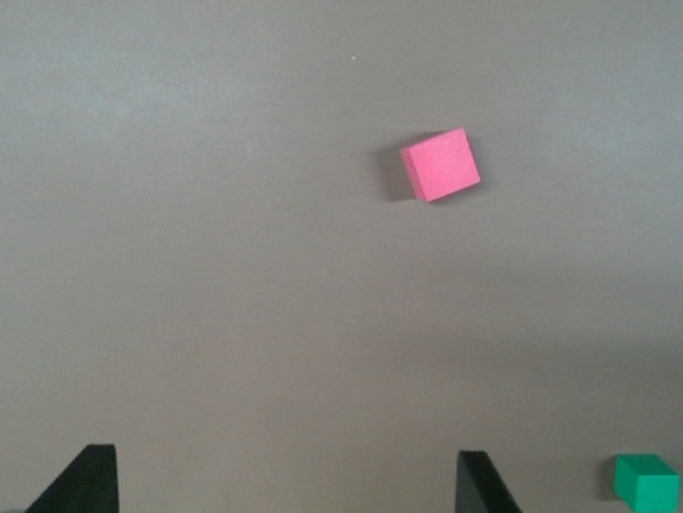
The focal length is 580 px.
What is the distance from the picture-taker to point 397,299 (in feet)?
2.227

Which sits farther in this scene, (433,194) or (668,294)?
(668,294)

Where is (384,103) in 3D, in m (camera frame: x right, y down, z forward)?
(0.046, -0.169, 0.643)

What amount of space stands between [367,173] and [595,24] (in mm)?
296

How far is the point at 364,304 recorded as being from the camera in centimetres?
67.8

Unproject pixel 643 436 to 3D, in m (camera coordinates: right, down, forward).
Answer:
(0.374, 0.223, 0.720)

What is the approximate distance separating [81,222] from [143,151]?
11.0 centimetres

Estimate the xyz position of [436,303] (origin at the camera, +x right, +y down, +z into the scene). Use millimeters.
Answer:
(110, 55, 682)

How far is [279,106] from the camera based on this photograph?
0.638 metres

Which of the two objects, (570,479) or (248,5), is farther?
(570,479)

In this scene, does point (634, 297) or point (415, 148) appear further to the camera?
point (634, 297)

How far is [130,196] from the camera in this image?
2.120 feet

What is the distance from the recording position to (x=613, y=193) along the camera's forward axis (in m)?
0.670

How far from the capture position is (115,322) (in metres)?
0.668

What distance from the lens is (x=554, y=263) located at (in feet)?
2.232

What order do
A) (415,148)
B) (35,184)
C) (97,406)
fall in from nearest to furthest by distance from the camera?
(415,148) → (35,184) → (97,406)

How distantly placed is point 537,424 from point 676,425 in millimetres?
174

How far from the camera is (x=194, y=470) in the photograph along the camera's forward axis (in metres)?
0.702

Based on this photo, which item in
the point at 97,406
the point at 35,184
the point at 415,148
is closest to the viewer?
the point at 415,148

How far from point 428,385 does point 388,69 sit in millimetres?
369

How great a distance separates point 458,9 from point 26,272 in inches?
22.41

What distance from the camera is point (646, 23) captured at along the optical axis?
0.641m

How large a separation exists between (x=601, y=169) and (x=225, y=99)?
43.1cm
